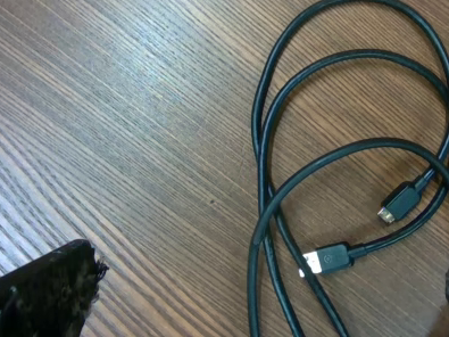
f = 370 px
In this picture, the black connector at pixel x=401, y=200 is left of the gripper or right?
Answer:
right
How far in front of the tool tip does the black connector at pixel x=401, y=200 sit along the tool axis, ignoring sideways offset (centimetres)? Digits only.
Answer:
10.7
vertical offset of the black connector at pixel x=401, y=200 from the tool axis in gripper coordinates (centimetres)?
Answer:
down 6.0
